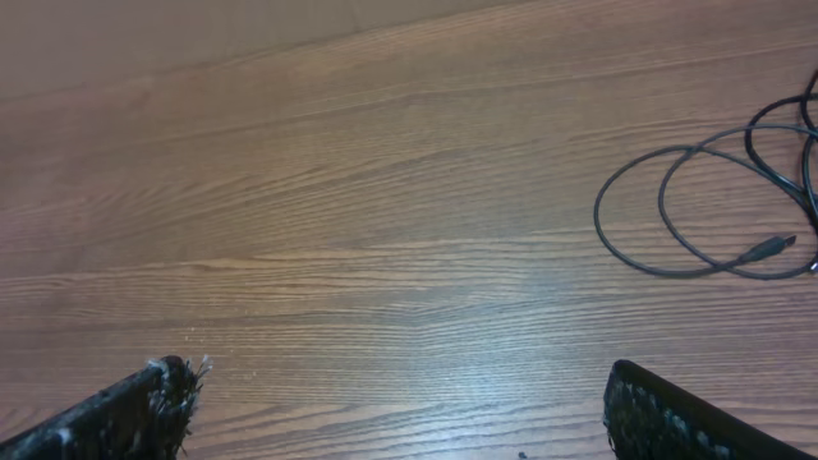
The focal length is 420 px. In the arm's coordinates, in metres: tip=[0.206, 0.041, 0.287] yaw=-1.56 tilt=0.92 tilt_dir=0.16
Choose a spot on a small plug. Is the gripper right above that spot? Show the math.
Small plug: at (771, 248)
Where the gripper would land: (474, 425)
Gap right in the image ≈ 0.275 m
Gap up in the image ≈ 0.142 m
Image right, in the arm's axes = (cos(yaw), sin(yaw)) = (cos(-1.56), sin(-1.56)) = (0.011, -1.000)
Image up, in the arm's axes = (-sin(yaw), cos(yaw)) = (1.000, 0.011)
Move = gap right · image right + gap up · image up = 0.275 · (0.011, -1.000) + 0.142 · (1.000, 0.011) = (0.145, -0.273) m
Target = tip + move = (0.206, 0.041) + (0.145, -0.273) = (0.351, -0.232) m
Length of the move = √(0.145² + (-0.273)²) = 0.309 m
Lined up (within 0.02 m)? 0.309 ≥ 0.02, so no
